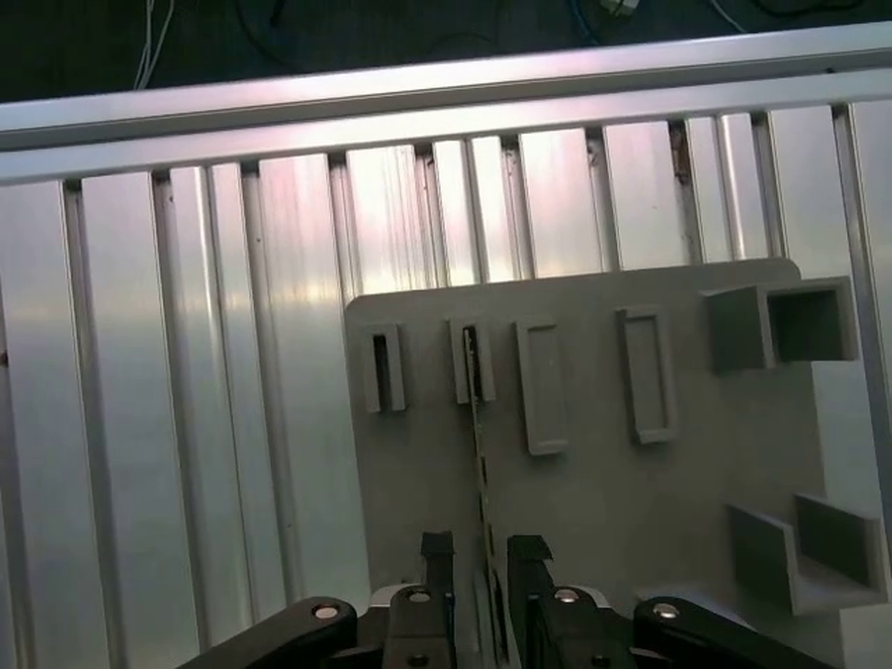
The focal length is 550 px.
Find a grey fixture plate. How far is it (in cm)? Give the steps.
Position in the image: (600, 517)
Opposite edges: (363, 500), (820, 457)
Size in the image = √((820 - 363)² + (500 - 457)²) = 459 px
True size ≈ 20.5 cm
Depth = focal length · true size / size in the image = 550 · 20.5 / 459 = 24.6 cm
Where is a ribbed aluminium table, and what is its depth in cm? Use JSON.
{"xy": [211, 420], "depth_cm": 24.6}
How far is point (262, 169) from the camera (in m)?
0.250
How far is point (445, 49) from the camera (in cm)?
108.0
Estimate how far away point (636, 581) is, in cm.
24.1
